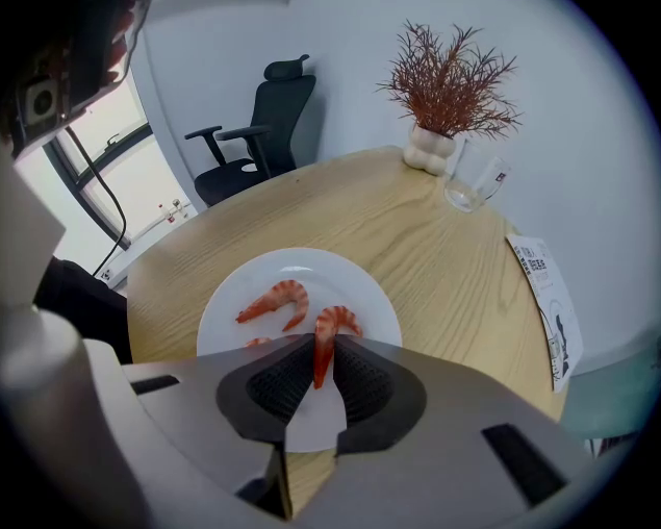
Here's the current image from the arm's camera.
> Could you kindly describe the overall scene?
A gripper reaches over a light wooden table, with a shrimp positioned between its dark fingertips above a white plate. Farther back on the table are a pale vase of reddish-brown foliage and a clear glass vessel, and a printed sheet lies at the table's edge. A black office chair stands near a window in the background.
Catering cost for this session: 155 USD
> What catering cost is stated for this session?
The stated catering cost is 155 USD.
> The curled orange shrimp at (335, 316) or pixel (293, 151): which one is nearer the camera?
The curled orange shrimp at (335, 316)
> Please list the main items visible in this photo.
The photo shows shrimp, a white plate, a wooden table, a gripper, a vase with reddish-brown foliage, a clear glass vessel, a printed sheet and a black chair.
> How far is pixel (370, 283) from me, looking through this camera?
132 mm
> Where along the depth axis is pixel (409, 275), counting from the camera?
148 mm
